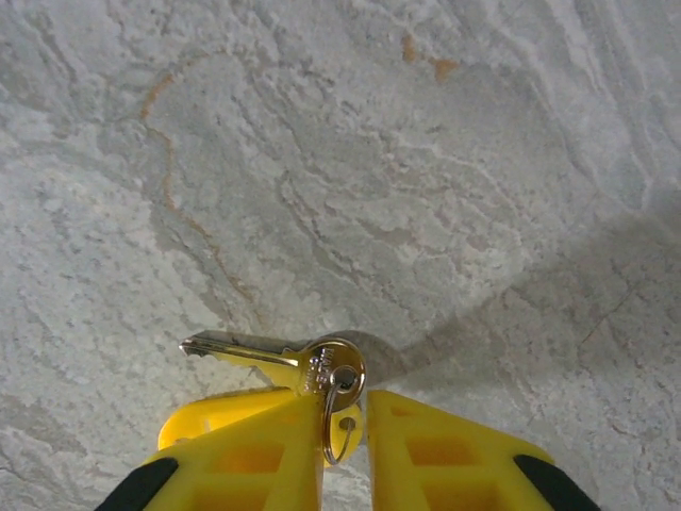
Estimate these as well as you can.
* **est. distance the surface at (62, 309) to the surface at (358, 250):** 6.4 centimeters
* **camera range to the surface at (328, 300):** 9.4 centimeters
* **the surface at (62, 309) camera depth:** 8.8 centimeters
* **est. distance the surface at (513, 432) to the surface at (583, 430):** 2.1 centimeters
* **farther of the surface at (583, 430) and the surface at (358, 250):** The surface at (583, 430)
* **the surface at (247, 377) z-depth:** 9.7 centimeters
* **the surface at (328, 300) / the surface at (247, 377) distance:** 2.7 centimeters
